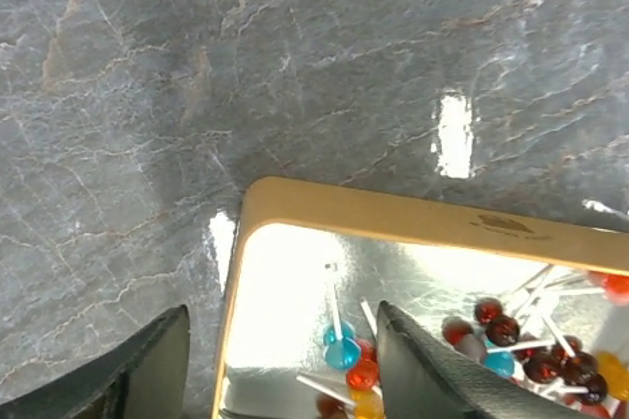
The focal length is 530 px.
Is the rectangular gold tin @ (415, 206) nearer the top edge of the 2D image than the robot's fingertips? Yes.
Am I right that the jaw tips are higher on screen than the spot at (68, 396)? Yes.
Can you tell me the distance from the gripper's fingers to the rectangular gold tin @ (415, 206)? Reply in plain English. Distance is 0.077 m.
